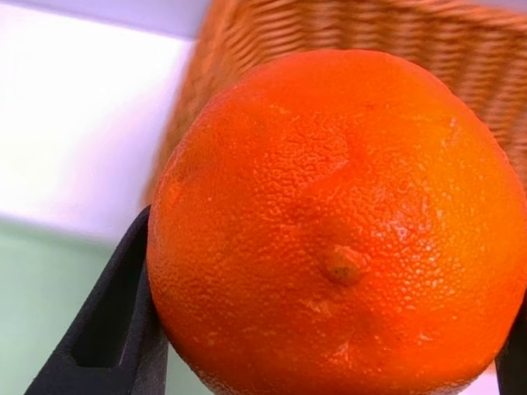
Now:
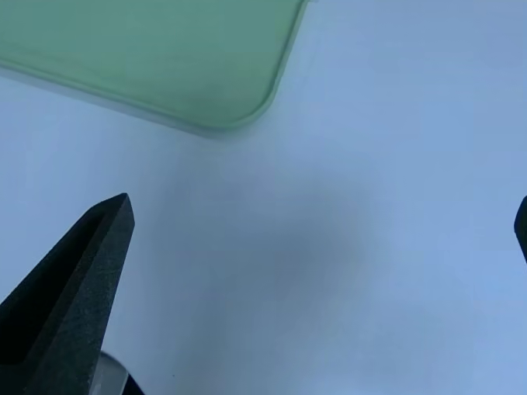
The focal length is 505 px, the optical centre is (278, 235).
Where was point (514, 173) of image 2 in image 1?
out of view
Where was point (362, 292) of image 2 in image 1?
out of view
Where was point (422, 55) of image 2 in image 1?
out of view
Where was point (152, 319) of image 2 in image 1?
out of view
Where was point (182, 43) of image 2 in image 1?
out of view
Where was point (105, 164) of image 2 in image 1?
out of view
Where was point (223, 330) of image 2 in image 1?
out of view
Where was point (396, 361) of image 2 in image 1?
out of view
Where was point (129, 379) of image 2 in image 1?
out of view
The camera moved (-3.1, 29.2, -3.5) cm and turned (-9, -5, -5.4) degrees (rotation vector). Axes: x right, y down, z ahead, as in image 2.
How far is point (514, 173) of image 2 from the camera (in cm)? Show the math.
Match in image 1: out of view, so can't triangulate
Estimated depth: about 30.6 cm
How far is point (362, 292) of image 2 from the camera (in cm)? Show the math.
Match in image 1: out of view, so can't triangulate
Estimated depth: about 29.5 cm
